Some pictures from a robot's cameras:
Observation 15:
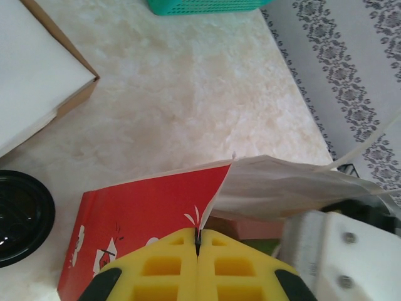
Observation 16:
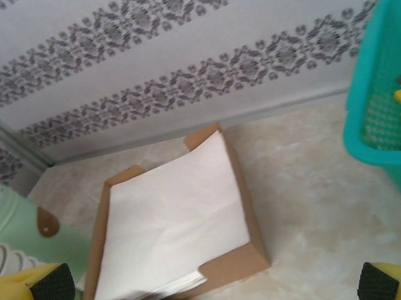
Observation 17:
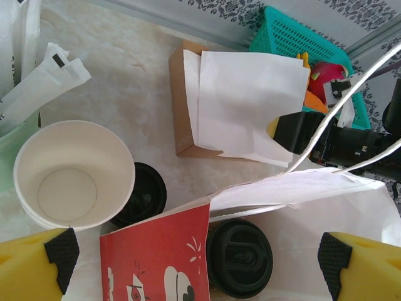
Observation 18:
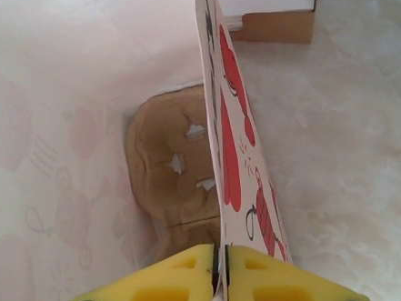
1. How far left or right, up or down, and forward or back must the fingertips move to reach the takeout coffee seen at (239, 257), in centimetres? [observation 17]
4.9 to the right, 16.6 down, 13.7 forward
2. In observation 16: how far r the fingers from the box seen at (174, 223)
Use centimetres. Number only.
28.1
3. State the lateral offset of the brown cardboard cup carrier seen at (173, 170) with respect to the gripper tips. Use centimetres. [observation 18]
4.0 to the left
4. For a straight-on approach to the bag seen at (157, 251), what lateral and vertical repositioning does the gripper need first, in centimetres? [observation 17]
3.0 to the left, 7.3 down
